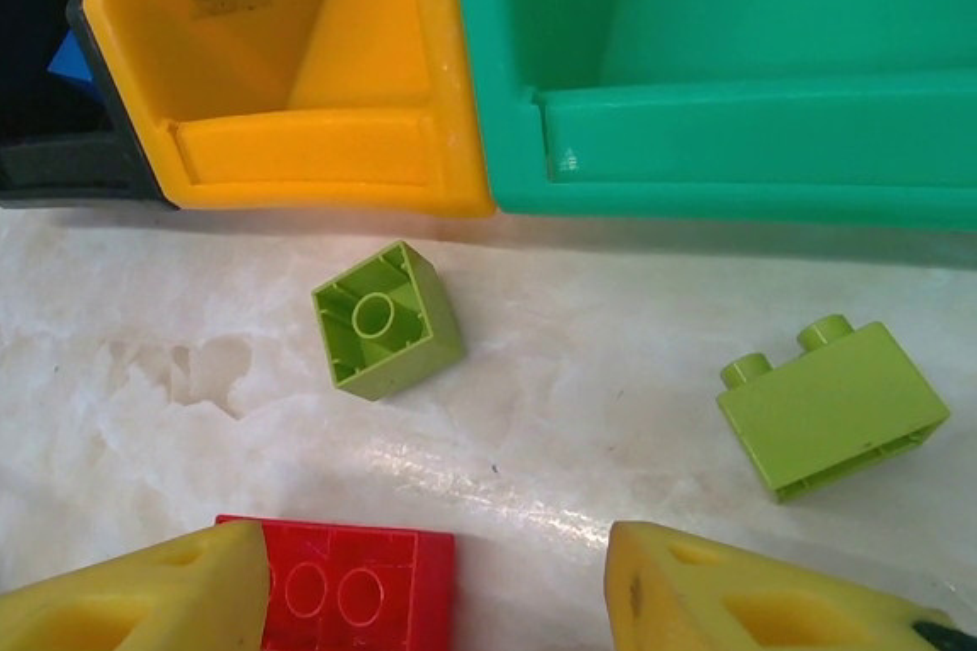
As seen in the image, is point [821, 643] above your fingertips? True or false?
False
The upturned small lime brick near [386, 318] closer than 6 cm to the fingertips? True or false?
False
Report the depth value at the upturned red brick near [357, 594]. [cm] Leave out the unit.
15.8
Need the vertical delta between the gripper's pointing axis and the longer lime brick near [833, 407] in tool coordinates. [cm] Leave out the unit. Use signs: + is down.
-0.5
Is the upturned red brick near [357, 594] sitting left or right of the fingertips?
left
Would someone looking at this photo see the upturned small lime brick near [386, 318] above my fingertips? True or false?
True
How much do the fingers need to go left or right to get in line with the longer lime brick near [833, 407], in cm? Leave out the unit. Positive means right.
7.0
